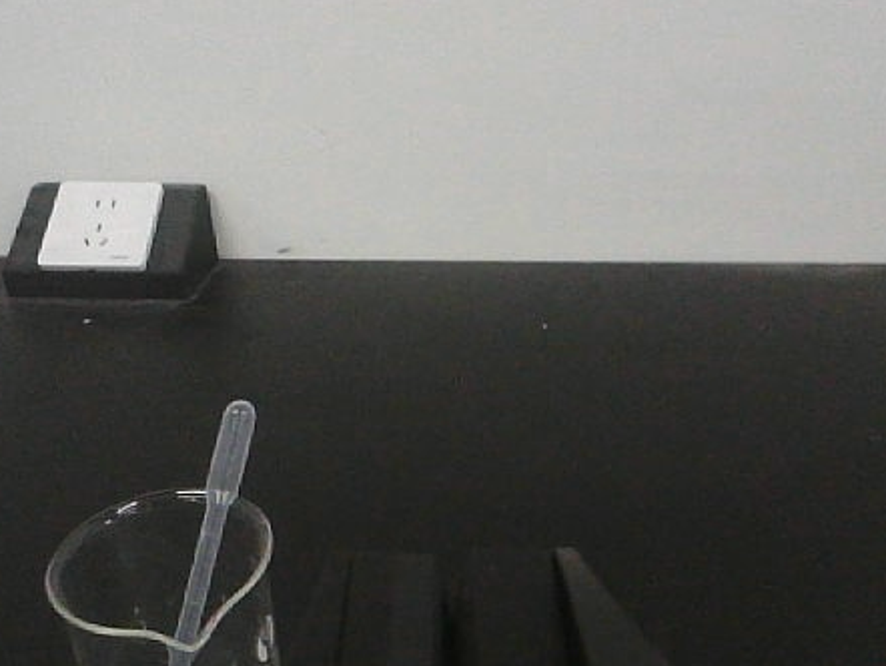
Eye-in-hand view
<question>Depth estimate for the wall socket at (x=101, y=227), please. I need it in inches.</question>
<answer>31.6</answer>
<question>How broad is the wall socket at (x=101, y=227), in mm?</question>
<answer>87</answer>
